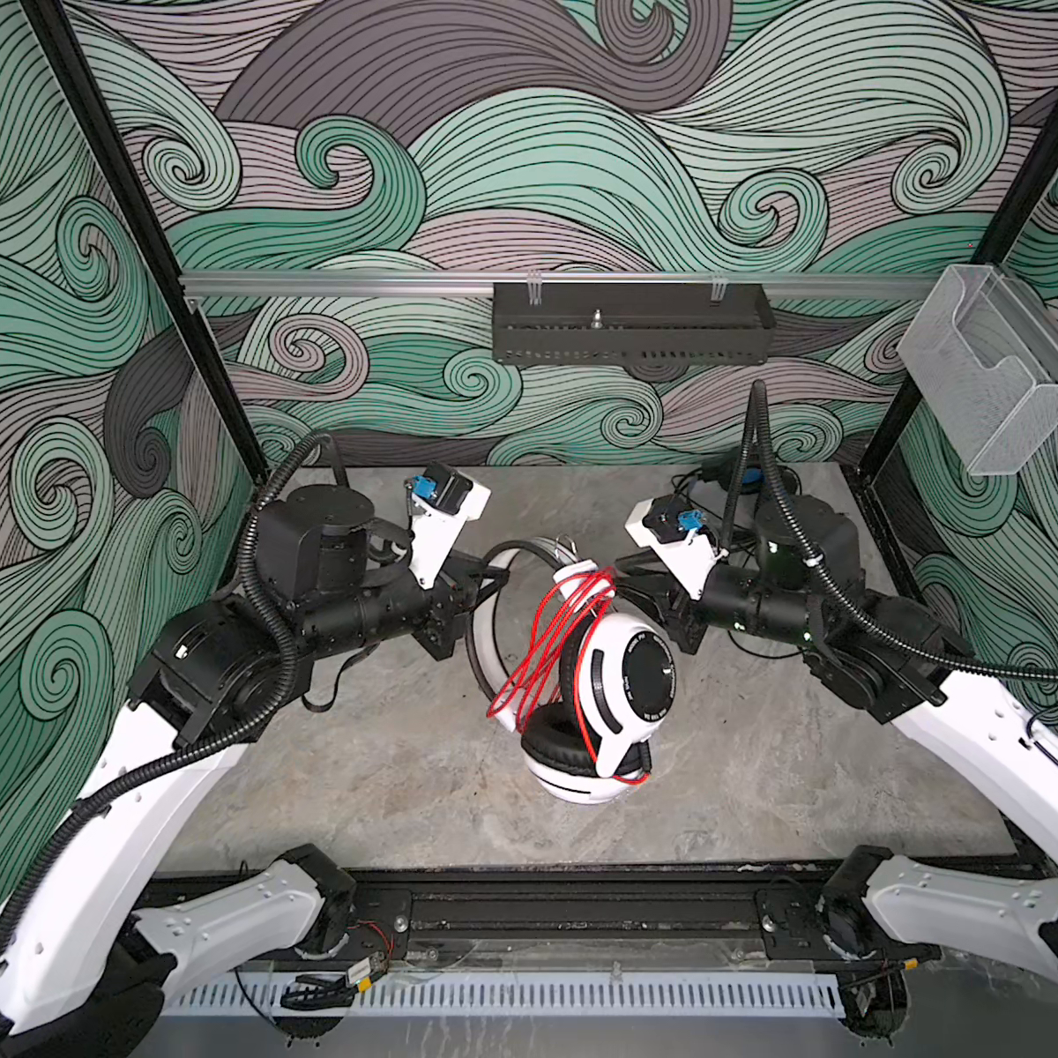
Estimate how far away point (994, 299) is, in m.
0.919
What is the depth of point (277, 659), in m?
0.395
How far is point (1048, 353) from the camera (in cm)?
82.6
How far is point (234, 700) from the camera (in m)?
0.380
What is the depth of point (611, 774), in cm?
46.0
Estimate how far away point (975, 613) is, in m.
1.000
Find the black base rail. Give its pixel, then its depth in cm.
(406, 916), 75.0 cm
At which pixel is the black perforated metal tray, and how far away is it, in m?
(696, 324), 0.991 m
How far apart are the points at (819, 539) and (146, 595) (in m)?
0.909
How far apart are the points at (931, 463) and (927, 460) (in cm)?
1.7
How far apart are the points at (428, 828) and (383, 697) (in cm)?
19.8
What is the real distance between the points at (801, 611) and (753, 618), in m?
0.045
